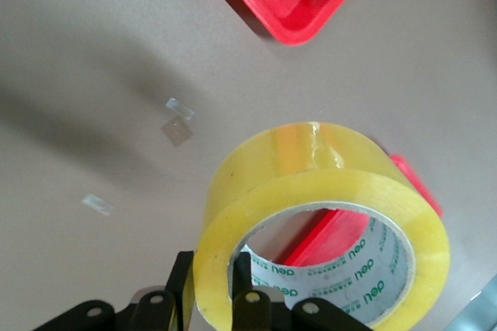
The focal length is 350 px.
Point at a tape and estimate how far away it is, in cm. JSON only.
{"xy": [296, 168], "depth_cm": 11.8}
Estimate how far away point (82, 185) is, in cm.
34.2
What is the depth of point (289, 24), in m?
0.351
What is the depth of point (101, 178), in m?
0.349
